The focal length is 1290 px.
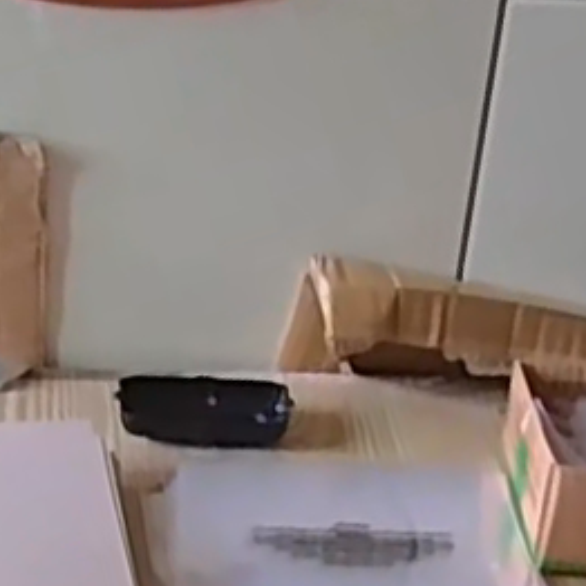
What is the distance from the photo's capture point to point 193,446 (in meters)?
0.820

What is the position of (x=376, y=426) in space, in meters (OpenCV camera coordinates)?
(0.057, 0.091, 0.882)

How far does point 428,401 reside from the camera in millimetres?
894

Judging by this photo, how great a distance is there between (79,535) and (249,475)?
0.481 feet

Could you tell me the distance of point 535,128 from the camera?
35.26 inches

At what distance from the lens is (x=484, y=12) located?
848 millimetres

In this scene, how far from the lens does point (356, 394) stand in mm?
884

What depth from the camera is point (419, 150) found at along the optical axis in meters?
0.900

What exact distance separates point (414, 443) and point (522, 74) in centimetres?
25.5

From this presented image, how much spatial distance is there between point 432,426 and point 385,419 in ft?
0.108

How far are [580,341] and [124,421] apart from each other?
0.322m

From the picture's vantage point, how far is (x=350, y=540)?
746 millimetres

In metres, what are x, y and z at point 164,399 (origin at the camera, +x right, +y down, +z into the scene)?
(-0.083, 0.069, 0.831)

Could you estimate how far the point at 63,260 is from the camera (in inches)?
34.74

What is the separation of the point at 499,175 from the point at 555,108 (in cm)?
5.9

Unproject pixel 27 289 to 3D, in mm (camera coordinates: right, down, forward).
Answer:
(-181, -2, 879)

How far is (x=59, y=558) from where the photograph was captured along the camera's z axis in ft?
2.150
